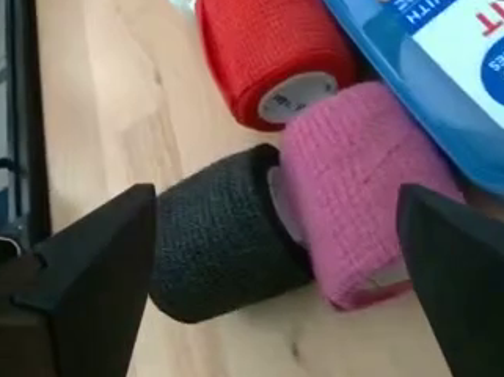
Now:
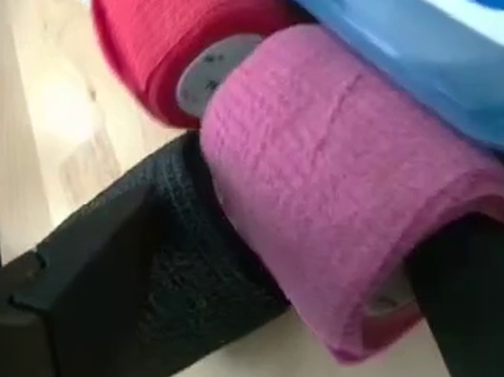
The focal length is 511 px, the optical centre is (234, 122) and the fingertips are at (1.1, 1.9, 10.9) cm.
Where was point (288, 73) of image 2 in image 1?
[358, 121]
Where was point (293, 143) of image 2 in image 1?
[348, 171]
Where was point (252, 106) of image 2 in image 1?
[327, 135]
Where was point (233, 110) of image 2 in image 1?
[313, 133]
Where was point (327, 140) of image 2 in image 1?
[371, 178]
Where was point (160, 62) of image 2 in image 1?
[256, 81]
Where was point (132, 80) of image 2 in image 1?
[228, 89]
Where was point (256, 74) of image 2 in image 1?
[336, 115]
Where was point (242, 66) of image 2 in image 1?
[326, 105]
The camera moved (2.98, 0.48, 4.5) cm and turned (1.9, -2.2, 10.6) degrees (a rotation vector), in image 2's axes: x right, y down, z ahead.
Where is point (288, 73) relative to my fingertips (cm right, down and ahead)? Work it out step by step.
Same point in image 1: (358, 121)
Lens distortion: small
Without the rotation = (358, 121) rotated by (-1.9, 2.2, -10.6) degrees = (378, 113)
Parallax in x = 378 − 288 = 90 px
Pixels from centre = 378 − 234 = 144 px
Depth = (focal length × move right − pixels from centre × move ahead) ÷ parallax = (511 × 2.98 − 144 × 4.5) ÷ 90 = (1522.78 − 648) ÷ 90 = 874.78 ÷ 90 = 9.7 cm
Right of the camera = (x − centre x) × depth ÷ focal length = (288 − 234) × 9.7 ÷ 511 = 1.0 cm
Down from the camera = (y − centre y) × depth ÷ focal length = (73 − 122) × 9.7 ÷ 511 = -0.9 cm
From the fingertips = (right, down, depth) − fingertips = (1.0, -0.9, 9.7) − (1.1, 1.9, 10.9) = (-0.1, -2.8, -1.2) cm
Is that point where the fingertips would close? no
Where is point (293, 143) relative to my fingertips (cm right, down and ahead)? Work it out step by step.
Same point in image 1: (348, 171)
Lens distortion: small
Without the rotation = (348, 171) rotated by (-1.9, 2.2, -10.6) degrees = (378, 165)
Parallax in x = 378 − 293 = 85 px
Pixels from centre = 378 − 234 = 144 px
Depth = (focal length × move right − pixels from centre × move ahead) ÷ parallax = (511 × 2.98 − 144 × 4.5) ÷ 85 = (1522.78 − 648) ÷ 85 = 874.78 ÷ 85 = 10.3 cm
Right of the camera = (x − centre x) × depth ÷ focal length = (293 − 234) × 10.3 ÷ 511 = 1.2 cm
Down from the camera = (y − centre y) × depth ÷ focal length = (143 − 122) × 10.3 ÷ 511 = 0.4 cm
From the fingertips = (right, down, depth) − fingertips = (1.2, 0.4, 10.3) − (1.1, 1.9, 10.9) = (0.1, -1.5, -0.6) cm
Is that point where the fingertips would close? maybe
